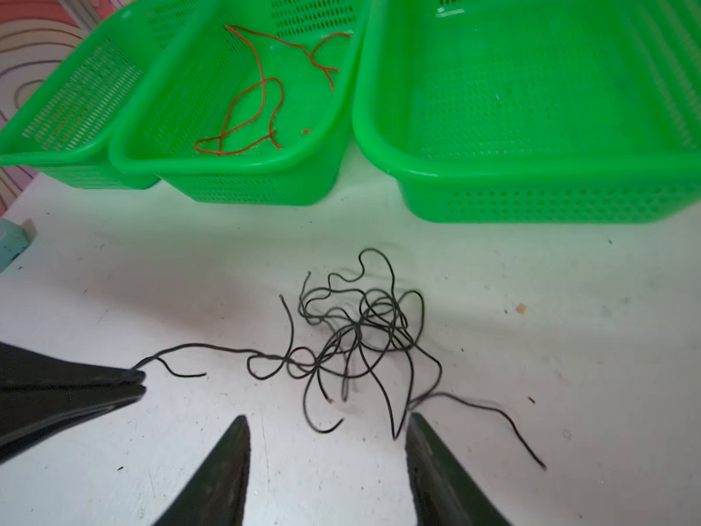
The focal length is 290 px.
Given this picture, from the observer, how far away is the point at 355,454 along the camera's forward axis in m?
0.209

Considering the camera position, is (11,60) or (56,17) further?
(56,17)

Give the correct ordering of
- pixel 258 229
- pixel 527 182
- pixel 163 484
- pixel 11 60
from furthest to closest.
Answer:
pixel 11 60 > pixel 258 229 > pixel 163 484 > pixel 527 182

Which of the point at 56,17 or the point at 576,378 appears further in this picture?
the point at 56,17

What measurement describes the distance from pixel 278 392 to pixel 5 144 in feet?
1.701

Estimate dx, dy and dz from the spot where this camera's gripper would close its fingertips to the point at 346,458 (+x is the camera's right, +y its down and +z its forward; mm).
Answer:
(6, 79, 115)

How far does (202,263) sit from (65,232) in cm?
27.6

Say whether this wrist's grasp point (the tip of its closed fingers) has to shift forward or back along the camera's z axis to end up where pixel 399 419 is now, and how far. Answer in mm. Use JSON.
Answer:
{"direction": "forward", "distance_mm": 120}

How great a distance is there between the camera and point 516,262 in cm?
24.8

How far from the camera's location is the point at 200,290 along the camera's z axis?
11.86 inches

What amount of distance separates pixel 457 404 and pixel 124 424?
28.7 centimetres

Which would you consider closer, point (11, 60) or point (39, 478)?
point (39, 478)

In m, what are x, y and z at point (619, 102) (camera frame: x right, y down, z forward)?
(0.239, -0.135, 0.289)

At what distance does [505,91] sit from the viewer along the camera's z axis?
0.326 meters

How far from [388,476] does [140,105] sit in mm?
422

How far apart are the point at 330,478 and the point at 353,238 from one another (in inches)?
7.28

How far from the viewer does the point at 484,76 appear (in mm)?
341

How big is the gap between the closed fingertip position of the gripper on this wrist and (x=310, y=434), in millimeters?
147

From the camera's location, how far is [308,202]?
0.313 m

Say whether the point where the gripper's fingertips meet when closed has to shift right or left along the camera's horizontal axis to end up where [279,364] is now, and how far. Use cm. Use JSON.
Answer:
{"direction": "left", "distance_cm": 5.2}

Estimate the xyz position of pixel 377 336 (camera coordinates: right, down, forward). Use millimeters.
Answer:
(21, 56, 243)

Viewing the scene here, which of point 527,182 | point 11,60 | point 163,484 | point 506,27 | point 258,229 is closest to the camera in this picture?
point 527,182

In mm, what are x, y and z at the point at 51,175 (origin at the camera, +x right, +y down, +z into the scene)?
(-437, -119, 388)

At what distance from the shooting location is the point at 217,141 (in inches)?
15.83

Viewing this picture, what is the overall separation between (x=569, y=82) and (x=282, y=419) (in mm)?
399

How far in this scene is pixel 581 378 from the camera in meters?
0.206

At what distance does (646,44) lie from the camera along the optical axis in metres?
0.292
